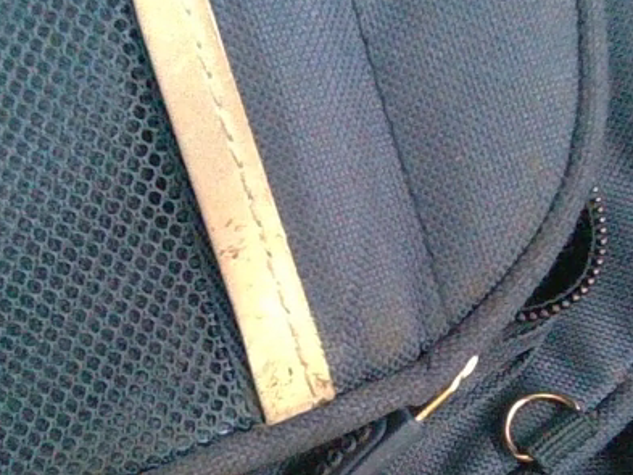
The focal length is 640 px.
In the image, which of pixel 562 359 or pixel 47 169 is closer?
pixel 47 169

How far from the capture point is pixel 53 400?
0.08m

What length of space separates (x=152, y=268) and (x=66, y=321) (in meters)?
0.01

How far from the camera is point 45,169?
0.273 feet

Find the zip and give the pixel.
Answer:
[582,271]

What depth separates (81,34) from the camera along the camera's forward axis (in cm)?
8.5

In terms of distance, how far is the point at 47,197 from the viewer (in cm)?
8.3

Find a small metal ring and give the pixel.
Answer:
[537, 417]

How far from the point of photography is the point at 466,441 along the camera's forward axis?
10.2cm

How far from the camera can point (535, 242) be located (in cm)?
9.4

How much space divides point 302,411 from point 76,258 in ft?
0.12

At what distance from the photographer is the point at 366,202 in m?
0.09

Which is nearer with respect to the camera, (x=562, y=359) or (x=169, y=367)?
(x=169, y=367)

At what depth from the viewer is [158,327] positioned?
0.08 m

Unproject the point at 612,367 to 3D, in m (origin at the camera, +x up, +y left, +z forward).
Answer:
(-0.022, -0.051, 0.107)

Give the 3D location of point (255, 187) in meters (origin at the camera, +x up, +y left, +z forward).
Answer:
(0.006, 0.008, 0.084)

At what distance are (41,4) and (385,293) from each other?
60mm
